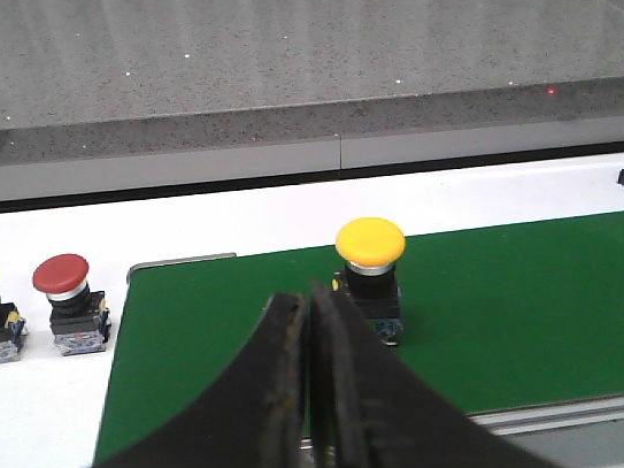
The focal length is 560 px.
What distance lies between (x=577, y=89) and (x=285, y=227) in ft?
1.072

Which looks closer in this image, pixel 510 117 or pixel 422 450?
pixel 422 450

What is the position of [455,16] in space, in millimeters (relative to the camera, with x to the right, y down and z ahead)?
(185, -279, 714)

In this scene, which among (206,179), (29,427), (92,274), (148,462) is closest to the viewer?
(148,462)

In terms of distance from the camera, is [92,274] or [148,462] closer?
[148,462]

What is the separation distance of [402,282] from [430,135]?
0.255 m

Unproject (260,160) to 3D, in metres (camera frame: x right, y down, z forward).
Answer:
(-0.055, -0.078, 0.594)

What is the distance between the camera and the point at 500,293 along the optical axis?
1.235 feet

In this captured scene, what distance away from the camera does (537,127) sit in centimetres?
60.0

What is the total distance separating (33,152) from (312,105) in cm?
28.1

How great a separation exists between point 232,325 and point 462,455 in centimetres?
31.4

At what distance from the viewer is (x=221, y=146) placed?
0.575 m

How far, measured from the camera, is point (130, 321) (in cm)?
37.7

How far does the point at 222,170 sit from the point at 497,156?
0.302 metres

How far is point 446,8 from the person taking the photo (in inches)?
29.10

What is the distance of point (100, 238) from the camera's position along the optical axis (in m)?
0.554

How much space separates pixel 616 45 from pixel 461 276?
1.316 ft

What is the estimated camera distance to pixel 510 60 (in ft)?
1.974

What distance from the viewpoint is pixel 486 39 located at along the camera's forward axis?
0.651 m

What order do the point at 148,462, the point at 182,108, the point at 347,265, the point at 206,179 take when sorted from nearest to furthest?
the point at 148,462
the point at 347,265
the point at 182,108
the point at 206,179

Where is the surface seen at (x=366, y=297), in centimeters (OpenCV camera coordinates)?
(3.1, 3.7, 33.1)

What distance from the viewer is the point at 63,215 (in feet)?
1.926

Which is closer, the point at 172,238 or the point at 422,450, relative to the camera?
the point at 422,450
